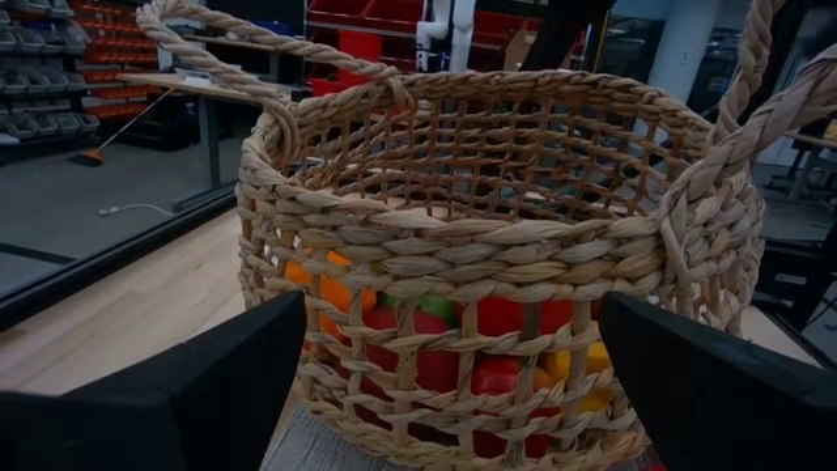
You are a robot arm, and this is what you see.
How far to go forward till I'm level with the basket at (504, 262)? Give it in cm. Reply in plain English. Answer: For the fingertips to be even with the basket at (504, 262), the arm must advance 4.3 cm.
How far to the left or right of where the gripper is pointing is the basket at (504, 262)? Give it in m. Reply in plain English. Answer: Seen from the wrist camera, the basket at (504, 262) is offset from the fingertips by 0.019 m to the right.
